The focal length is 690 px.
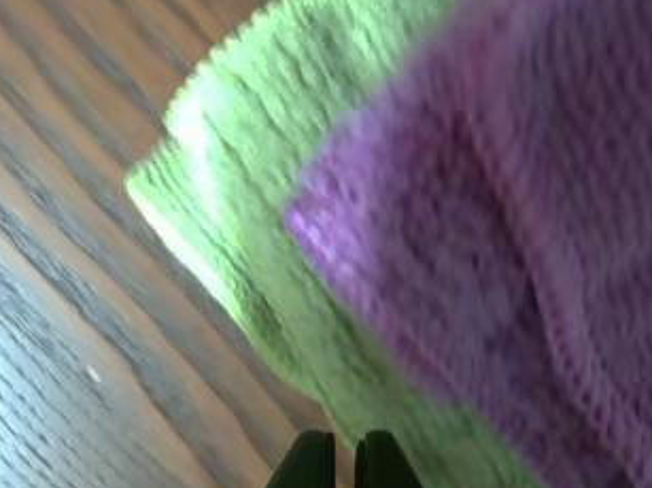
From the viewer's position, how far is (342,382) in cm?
11.8

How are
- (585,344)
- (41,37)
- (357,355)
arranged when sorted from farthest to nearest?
(41,37) > (357,355) > (585,344)

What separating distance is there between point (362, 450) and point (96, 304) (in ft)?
0.30

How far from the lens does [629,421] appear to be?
9.7cm

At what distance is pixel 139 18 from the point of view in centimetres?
15.4

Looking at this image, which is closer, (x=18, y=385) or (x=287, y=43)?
(x=287, y=43)

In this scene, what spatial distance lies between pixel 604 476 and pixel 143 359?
0.10 meters

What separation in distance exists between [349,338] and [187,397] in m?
0.06

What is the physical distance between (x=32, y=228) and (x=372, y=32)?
0.296 ft

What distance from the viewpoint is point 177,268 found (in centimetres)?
16.1

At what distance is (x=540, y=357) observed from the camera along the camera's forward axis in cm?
9.9

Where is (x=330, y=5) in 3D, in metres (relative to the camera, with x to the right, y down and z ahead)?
(0.001, -0.038, 0.110)

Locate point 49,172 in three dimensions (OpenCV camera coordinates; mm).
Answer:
(-61, -16, 154)

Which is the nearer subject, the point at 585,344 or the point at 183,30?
the point at 585,344

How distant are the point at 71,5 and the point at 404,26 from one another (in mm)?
81

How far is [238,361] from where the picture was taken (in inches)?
6.50

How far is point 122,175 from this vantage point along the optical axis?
157 millimetres

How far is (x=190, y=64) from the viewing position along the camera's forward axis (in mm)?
157

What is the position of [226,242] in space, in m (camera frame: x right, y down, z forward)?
(-0.017, 0.000, 0.117)

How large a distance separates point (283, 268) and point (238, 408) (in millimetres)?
64

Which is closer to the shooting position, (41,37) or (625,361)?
(625,361)

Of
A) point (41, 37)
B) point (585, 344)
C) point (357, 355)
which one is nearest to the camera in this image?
point (585, 344)

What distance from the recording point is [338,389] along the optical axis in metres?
0.12
